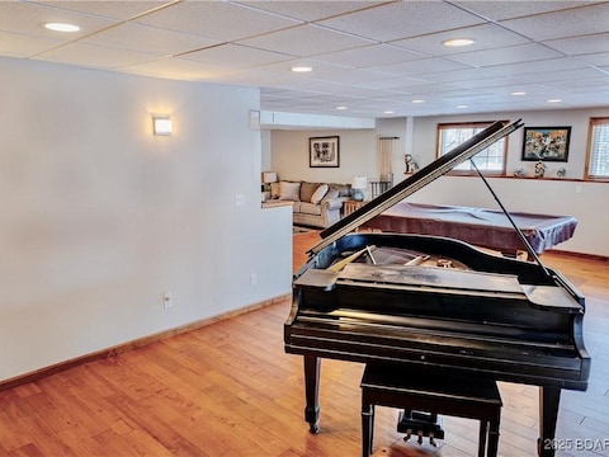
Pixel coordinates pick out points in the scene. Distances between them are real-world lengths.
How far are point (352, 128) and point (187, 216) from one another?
19.3 feet

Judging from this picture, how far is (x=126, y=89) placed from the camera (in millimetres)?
3472

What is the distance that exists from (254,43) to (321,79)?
1364 mm

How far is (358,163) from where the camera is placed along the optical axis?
31.7 ft

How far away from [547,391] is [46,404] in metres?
2.98

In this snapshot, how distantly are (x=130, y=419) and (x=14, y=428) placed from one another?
67cm

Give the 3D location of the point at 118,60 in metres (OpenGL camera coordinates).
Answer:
(-1.21, 1.09, -2.92)

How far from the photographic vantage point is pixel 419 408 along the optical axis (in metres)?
2.12

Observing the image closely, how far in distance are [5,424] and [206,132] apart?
2.62 metres

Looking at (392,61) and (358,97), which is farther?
(358,97)

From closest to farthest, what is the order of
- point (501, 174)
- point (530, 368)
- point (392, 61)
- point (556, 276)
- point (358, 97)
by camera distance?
point (530, 368) → point (556, 276) → point (392, 61) → point (358, 97) → point (501, 174)

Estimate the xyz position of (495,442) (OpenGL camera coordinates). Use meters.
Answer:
(0.87, -0.97, -2.10)

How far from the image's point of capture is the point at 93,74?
3.27 metres

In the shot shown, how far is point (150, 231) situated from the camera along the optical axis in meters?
3.78

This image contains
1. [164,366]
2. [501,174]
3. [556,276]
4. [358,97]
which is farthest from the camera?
[501,174]

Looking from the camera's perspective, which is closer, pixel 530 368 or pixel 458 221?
pixel 530 368

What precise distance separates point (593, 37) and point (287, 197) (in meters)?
8.12

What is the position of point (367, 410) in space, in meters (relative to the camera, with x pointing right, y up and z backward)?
(0.30, -0.88, -2.21)

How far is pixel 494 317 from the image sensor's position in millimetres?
2195

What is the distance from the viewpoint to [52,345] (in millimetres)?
3322

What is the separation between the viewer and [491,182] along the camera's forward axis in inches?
309

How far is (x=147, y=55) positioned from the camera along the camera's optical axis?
109 inches

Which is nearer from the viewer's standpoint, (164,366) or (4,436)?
(4,436)
